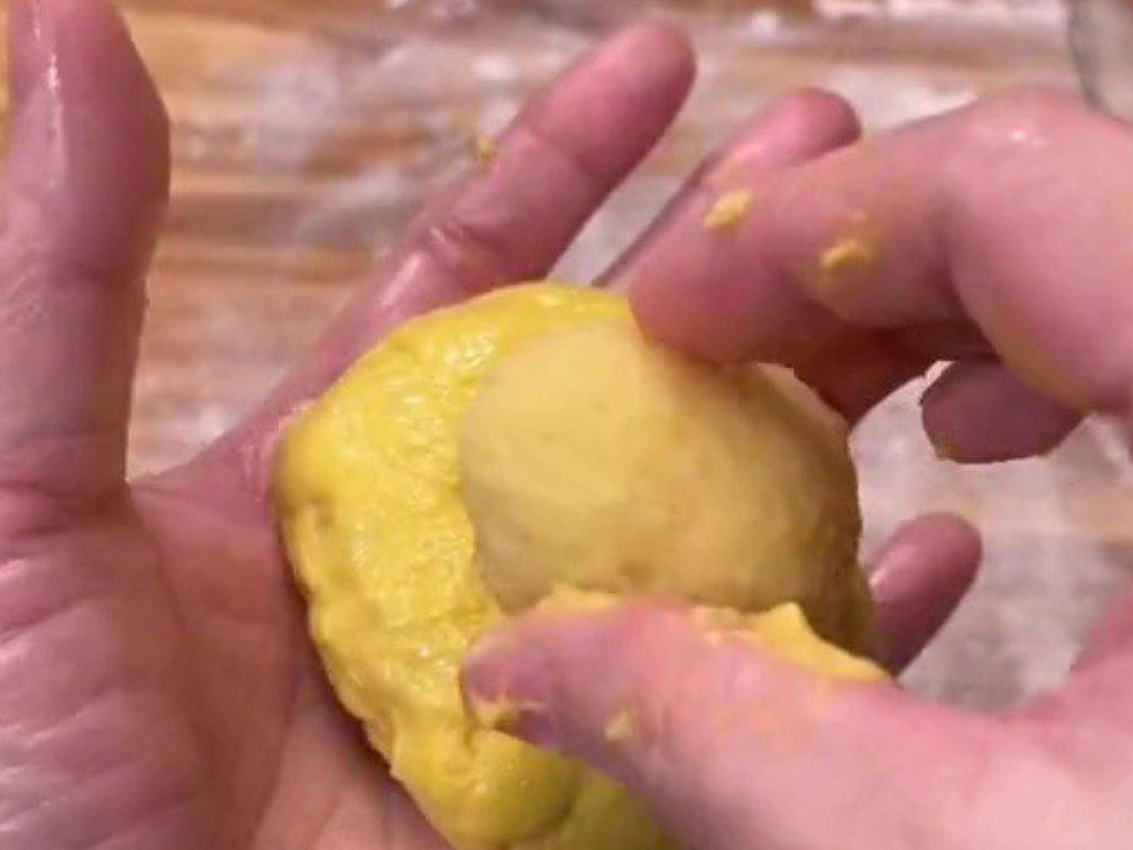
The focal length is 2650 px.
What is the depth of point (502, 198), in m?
0.40
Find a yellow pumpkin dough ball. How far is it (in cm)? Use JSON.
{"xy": [545, 514], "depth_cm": 29.9}
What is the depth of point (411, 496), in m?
0.33
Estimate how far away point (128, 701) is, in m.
0.31
